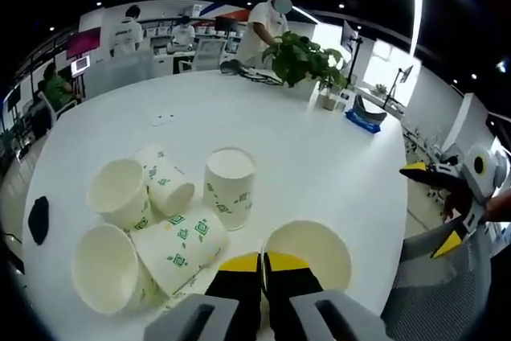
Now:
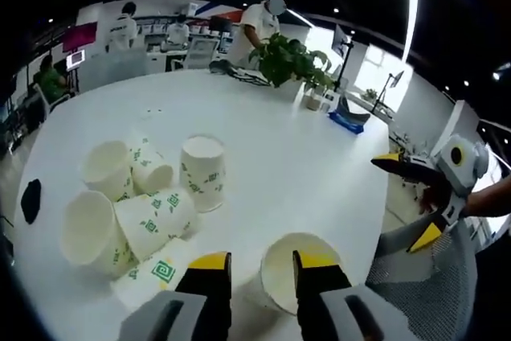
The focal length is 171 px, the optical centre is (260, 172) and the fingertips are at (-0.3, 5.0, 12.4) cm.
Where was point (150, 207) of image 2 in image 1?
[176, 239]
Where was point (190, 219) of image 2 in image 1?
[221, 244]
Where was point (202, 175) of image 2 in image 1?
[231, 196]
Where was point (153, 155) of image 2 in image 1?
[172, 172]
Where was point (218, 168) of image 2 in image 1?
[249, 186]
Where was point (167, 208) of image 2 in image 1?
[196, 238]
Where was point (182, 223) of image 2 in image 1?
[213, 251]
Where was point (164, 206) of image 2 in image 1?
[192, 236]
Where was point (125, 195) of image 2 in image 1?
[144, 220]
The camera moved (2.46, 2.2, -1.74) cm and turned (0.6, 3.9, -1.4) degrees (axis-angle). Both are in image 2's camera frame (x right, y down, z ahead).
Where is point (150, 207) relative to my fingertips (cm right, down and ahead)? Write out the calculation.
In image 1: (176, 239)
Lens distortion: too large to triangulate
Estimated depth ≈ 13.7 cm
Right of the camera ≈ -10.6 cm
Down from the camera ≈ 3.4 cm
From the fingertips = (right, down, depth) − fingertips = (-10.6, 3.4, 13.7) − (-0.3, 5.0, 12.4) = (-10.3, -1.6, 1.3) cm
Between the fingers? no
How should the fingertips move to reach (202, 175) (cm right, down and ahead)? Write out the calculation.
In image 1: (231, 196)
Lens distortion: small
With the camera's turn undone = (231, 196) rotated by (-0.6, -3.9, 1.4) degrees = (218, 197)
Disparity in y = 197 − 175 = 22 px
Pixels from centre = 197 − 172 = 25 px
Depth = (focal length × move down − pixels from centre × move ahead) ÷ disparity = (171 × 2.2 − 25 × (-1.74)) ÷ 22 = (376.2 − (-43.5)) ÷ 22 = 419.7 ÷ 22 = 19.1 cm
Right of the camera ≈ -6.8 cm
Down from the camera ≈ 0.4 cm
From the fingertips = (right, down, depth) − fingertips = (-6.8, 0.4, 19.1) − (-0.3, 5.0, 12.4) = (-6.5, -4.6, 6.7) cm
Between the fingers? no
